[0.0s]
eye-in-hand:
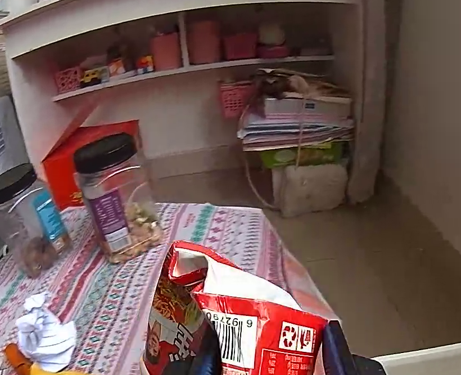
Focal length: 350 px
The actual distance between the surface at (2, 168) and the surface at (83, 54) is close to 0.484 m.
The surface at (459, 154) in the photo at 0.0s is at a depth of 0.646 m.
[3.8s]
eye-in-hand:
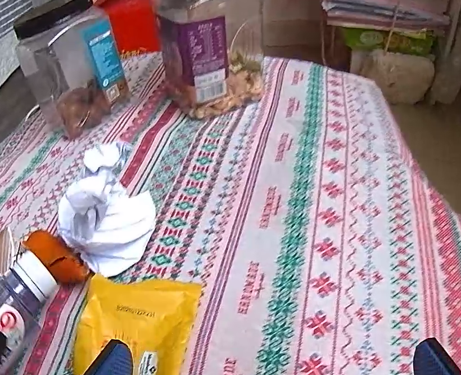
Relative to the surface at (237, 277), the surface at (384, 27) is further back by 0.498 m.
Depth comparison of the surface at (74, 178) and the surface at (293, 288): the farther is the surface at (74, 178).
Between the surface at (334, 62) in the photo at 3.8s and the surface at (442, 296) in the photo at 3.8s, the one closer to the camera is the surface at (442, 296) in the photo at 3.8s.
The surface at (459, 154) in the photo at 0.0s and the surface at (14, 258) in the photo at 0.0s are 0.907 m apart.
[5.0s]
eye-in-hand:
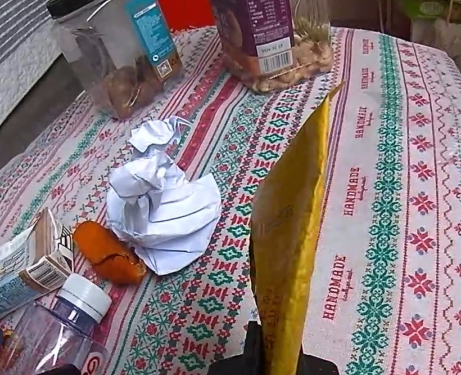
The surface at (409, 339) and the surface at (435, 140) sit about 0.158 m from each other.
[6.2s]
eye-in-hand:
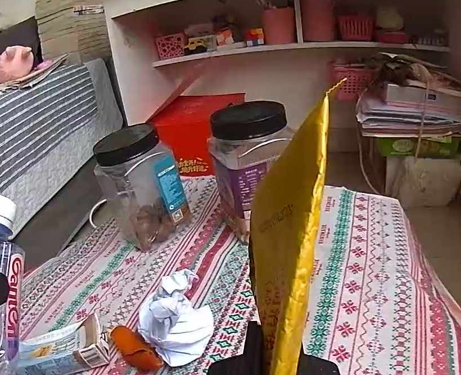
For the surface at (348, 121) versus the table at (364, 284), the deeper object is the surface at (348, 121).
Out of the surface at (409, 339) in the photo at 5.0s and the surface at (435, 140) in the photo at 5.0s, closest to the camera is the surface at (409, 339) in the photo at 5.0s.
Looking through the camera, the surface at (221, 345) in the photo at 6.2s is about 0.321 m away.
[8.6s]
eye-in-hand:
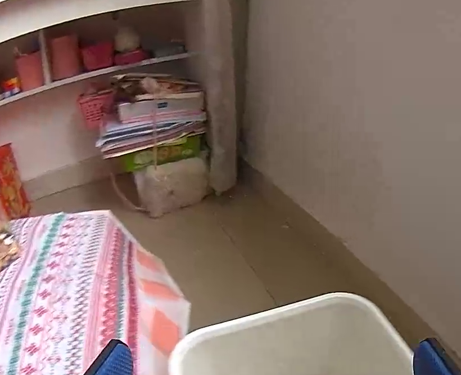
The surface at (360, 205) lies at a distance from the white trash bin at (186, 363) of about 0.474 m.
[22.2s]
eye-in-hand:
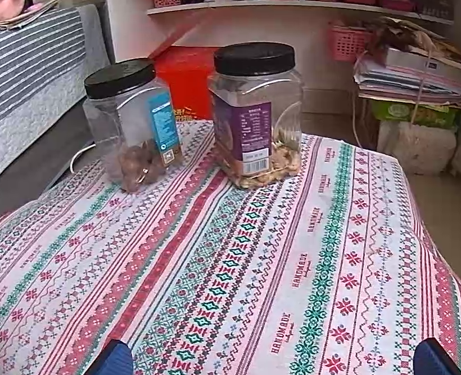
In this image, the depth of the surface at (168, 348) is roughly 0.261 m.
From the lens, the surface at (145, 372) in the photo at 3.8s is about 0.172 m away.
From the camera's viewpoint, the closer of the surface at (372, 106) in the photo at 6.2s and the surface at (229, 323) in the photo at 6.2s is the surface at (229, 323) in the photo at 6.2s.
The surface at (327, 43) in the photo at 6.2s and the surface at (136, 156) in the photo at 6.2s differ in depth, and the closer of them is the surface at (136, 156) in the photo at 6.2s.
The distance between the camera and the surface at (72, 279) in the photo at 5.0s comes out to 0.186 m.
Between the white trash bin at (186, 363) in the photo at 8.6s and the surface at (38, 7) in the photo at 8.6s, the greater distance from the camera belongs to the surface at (38, 7) in the photo at 8.6s.
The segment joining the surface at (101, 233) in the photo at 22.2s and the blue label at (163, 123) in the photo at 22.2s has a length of 0.159 m.
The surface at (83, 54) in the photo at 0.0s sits 1.132 m from the camera.
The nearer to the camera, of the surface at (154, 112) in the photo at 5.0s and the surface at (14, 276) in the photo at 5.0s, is the surface at (14, 276) in the photo at 5.0s.
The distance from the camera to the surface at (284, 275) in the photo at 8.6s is 0.775 m.
